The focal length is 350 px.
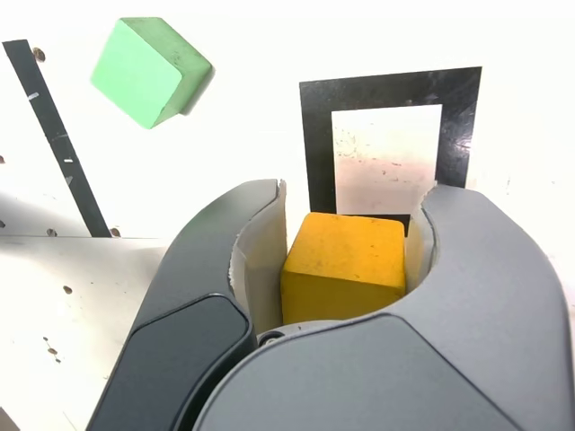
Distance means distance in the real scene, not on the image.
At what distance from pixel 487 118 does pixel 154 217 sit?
0.773ft

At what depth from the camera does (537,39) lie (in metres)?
0.172

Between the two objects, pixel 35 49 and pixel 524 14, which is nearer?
pixel 524 14

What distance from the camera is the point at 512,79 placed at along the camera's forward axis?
0.182 meters

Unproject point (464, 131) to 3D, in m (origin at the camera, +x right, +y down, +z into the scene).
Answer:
(0.103, -0.048, 0.199)

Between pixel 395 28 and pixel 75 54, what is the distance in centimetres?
19.4

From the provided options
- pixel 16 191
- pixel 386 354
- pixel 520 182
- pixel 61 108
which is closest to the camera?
pixel 386 354

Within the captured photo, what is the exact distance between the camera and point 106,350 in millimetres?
379

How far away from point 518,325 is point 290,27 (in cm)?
18.2

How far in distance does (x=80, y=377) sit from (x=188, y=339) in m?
0.453

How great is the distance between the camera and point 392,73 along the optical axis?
7.54 inches

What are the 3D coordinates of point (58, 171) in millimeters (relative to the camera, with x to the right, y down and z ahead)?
(-175, -34, 269)

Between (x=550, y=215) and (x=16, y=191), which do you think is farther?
(x=16, y=191)

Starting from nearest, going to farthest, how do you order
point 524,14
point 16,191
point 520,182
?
point 524,14 < point 520,182 < point 16,191

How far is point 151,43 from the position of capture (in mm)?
171

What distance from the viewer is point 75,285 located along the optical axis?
13.09 inches

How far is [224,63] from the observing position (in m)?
0.206

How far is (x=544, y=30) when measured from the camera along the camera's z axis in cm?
17.0

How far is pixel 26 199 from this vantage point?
290 millimetres

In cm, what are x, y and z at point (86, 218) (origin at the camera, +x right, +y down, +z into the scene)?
(-16.4, 0.2, 28.7)

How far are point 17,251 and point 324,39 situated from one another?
1.083ft

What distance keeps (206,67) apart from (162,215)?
0.120 meters

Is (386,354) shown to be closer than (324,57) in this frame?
Yes
